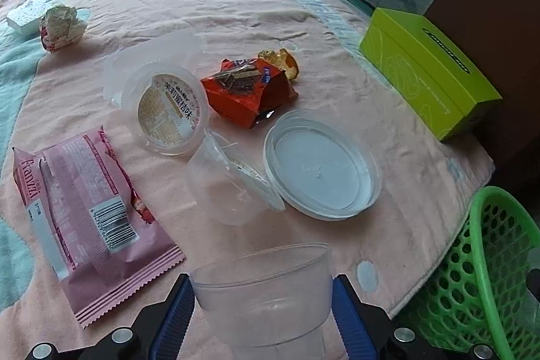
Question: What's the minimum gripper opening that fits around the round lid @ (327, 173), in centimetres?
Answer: 9.7 centimetres

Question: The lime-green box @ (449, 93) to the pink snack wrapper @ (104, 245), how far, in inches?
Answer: 16.0 inches

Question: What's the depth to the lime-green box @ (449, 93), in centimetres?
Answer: 29.5 centimetres

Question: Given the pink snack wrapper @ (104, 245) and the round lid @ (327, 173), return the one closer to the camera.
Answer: the pink snack wrapper

